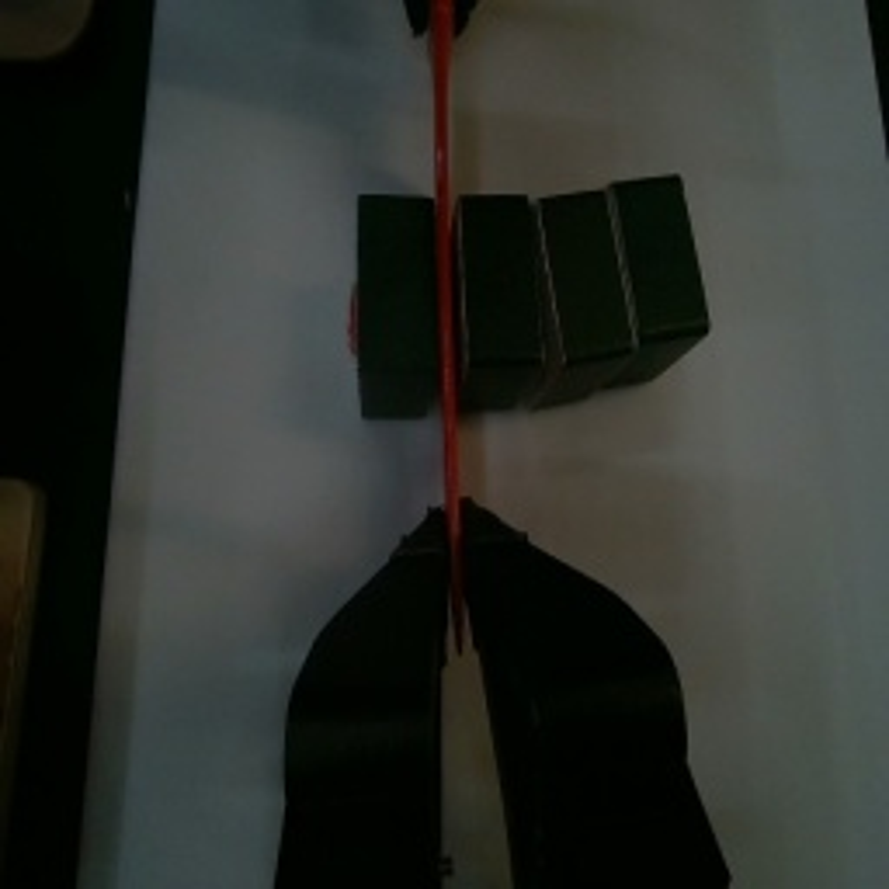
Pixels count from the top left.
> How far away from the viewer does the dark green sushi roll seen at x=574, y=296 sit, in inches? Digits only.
5.2
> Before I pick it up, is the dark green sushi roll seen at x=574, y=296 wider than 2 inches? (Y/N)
N.
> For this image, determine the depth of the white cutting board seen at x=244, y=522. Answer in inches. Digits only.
5.7
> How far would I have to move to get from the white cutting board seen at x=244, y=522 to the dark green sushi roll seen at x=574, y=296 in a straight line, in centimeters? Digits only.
9.7
